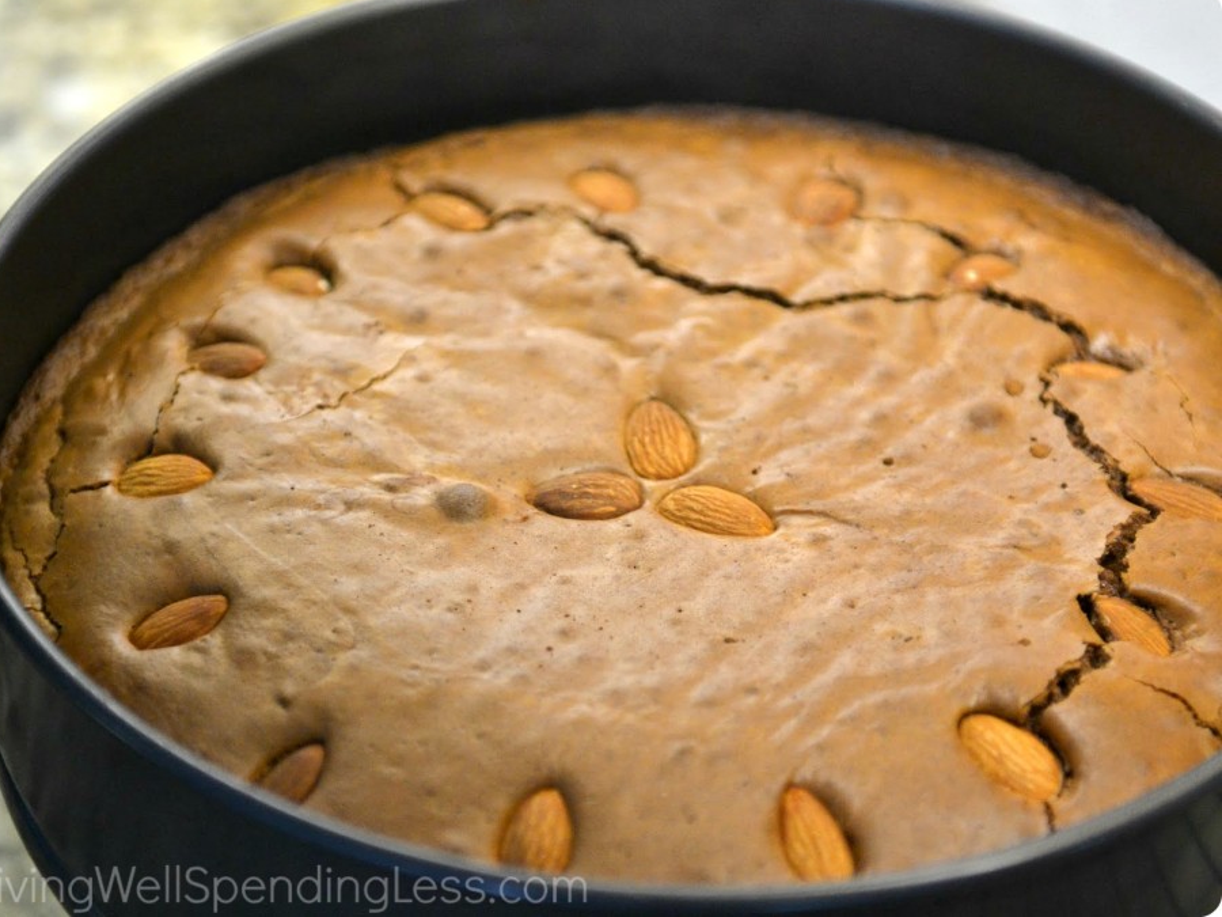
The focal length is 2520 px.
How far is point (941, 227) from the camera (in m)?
0.553
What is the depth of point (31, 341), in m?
0.519
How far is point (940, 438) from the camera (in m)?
0.500
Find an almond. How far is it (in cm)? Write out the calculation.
Pixel: (716, 512)
Endpoints: (659, 501), (771, 523)
Size in pixels = sqrt((771 - 659)^2 + (523 - 501)^2) = 114 px
Physical size: about 2.2 cm
Distance from the camera = focal length * physical size / size in pixels = 2520 * 2.2 / 114 = 48.6 cm
